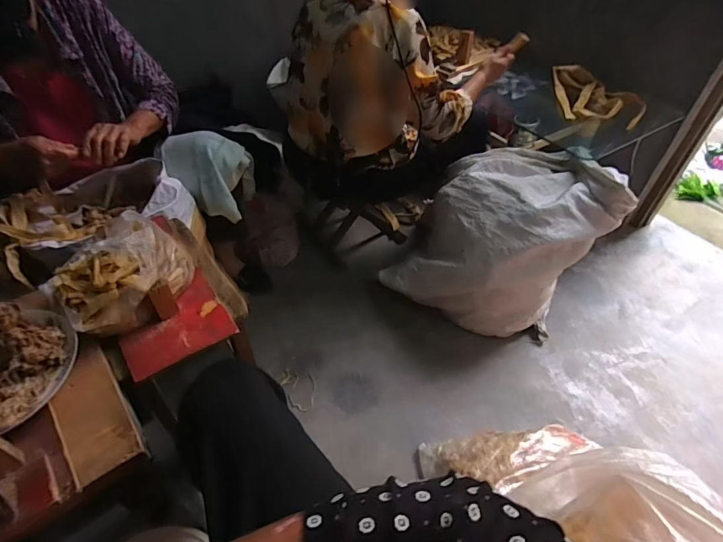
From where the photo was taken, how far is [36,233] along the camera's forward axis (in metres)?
0.877

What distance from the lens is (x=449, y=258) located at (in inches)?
43.59

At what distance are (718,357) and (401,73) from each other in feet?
4.020

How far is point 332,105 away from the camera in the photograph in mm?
1046

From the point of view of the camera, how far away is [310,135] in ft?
3.782

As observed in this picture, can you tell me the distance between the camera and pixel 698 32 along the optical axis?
115.2 cm

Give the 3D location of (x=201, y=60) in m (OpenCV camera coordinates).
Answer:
(-0.543, -0.713, 1.408)

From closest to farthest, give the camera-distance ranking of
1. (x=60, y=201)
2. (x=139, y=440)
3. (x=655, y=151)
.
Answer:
(x=139, y=440) → (x=60, y=201) → (x=655, y=151)

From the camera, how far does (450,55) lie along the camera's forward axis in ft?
5.088

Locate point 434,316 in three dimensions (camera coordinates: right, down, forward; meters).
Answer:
(0.221, 0.139, 1.256)

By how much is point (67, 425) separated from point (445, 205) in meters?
0.938

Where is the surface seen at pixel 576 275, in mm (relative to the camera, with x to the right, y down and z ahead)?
(736, 17, 1423)

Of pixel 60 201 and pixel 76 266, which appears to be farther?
pixel 60 201

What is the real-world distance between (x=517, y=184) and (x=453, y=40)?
838 mm

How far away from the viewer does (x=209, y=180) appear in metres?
1.045

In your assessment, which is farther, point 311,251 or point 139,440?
point 311,251

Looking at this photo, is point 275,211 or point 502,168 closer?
point 502,168

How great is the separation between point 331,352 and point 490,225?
0.557m

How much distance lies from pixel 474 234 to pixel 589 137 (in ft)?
2.329

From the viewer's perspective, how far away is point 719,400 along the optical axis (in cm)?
112.4

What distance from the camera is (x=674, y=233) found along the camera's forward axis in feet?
5.189

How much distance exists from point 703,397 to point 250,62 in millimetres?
1706

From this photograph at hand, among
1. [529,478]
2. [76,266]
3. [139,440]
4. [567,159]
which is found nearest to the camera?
[139,440]
